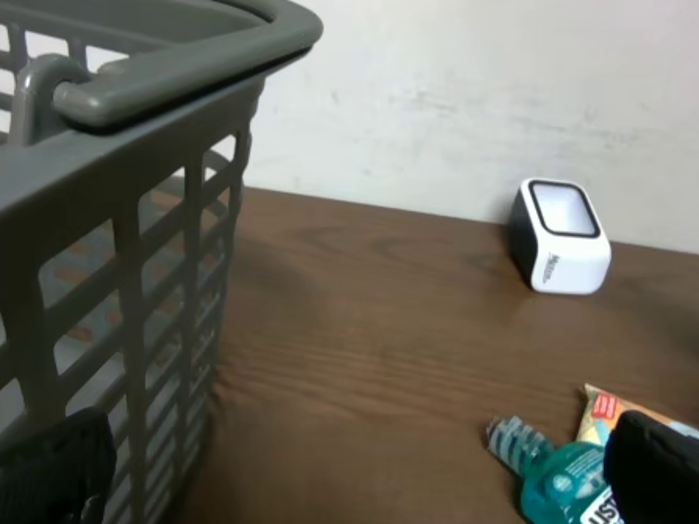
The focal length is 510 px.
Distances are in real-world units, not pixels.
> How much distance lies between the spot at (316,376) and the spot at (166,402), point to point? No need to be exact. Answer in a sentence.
From the spot at (316,376) to the spot at (166,402) it is 0.21 m.
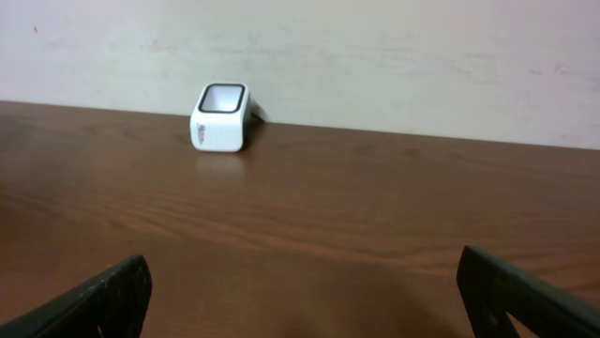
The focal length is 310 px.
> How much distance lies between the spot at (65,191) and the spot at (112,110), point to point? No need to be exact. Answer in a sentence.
From the spot at (65,191) to the spot at (112,110) it is 0.32 m.
